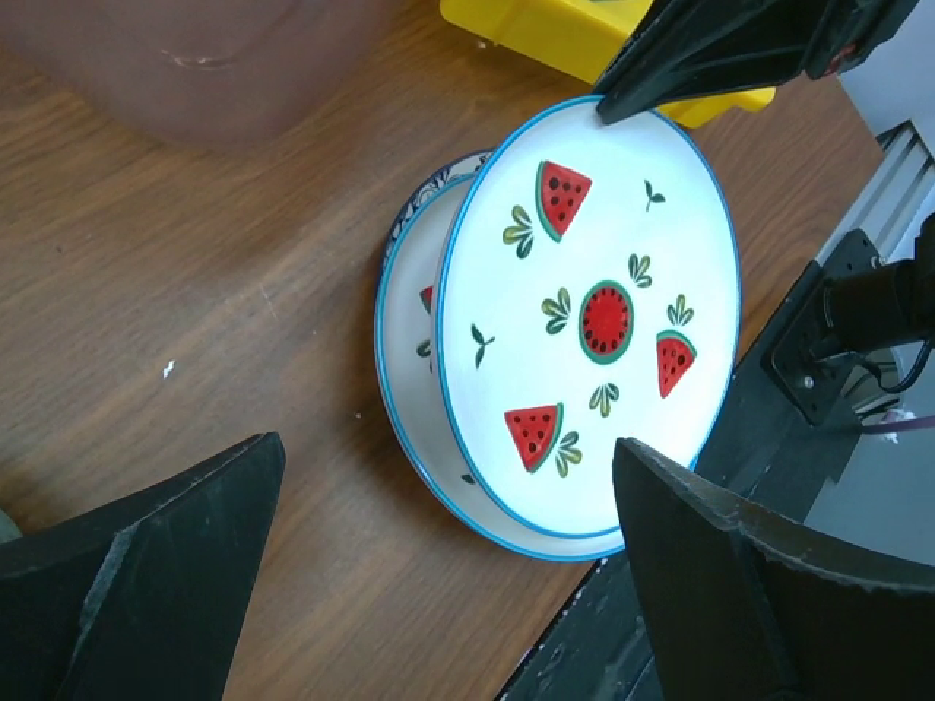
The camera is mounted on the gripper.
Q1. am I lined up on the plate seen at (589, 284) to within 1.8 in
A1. No

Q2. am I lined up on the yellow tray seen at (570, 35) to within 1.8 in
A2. No

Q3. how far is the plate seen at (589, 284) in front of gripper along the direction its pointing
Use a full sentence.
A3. For the fingertips to be even with the plate seen at (589, 284), the arm must advance 12.9 cm.

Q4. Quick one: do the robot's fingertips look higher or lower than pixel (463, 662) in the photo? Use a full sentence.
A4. The robot's fingertips are higher in the photo.

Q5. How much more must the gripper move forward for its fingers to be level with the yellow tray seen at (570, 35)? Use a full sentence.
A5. Measured along the approach axis, the fingertips are short of the yellow tray seen at (570, 35) by 29.9 cm.

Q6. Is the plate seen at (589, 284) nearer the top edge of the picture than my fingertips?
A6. Yes.

